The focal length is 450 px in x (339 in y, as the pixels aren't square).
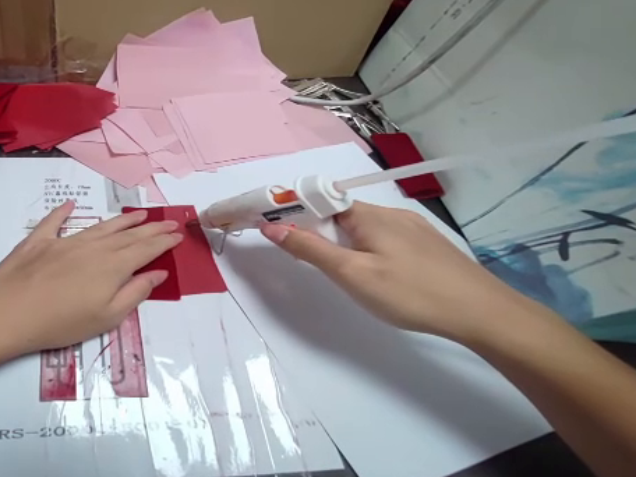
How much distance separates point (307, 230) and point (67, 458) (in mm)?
206

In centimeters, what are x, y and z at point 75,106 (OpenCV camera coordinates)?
(-19.3, -15.1, 33.6)

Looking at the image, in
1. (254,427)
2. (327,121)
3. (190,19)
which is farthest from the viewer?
(327,121)

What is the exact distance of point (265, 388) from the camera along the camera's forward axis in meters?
0.283

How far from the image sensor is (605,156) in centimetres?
36.2

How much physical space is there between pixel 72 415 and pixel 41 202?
19.4cm

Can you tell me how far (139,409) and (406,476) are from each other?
14.3 centimetres

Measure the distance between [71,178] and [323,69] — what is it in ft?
1.171

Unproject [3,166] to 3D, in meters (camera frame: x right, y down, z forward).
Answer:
(-0.241, -0.076, 0.300)

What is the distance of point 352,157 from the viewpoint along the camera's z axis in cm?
46.3

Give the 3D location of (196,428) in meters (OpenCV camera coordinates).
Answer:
(-0.062, 0.137, 0.251)

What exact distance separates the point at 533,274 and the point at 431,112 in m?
0.209

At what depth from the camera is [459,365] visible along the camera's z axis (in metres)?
0.353

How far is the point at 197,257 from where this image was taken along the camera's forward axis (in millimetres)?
321

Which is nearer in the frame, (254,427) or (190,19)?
(254,427)

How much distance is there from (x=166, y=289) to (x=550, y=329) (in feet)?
0.610

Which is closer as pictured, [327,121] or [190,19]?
[190,19]

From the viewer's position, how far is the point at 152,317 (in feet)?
0.910

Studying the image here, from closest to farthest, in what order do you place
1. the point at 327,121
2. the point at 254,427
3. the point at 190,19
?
the point at 254,427 → the point at 190,19 → the point at 327,121

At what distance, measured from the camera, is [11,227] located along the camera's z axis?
0.885 ft

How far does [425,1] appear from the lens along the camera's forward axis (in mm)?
505

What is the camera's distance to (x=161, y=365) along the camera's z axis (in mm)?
262

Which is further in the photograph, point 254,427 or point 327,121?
point 327,121
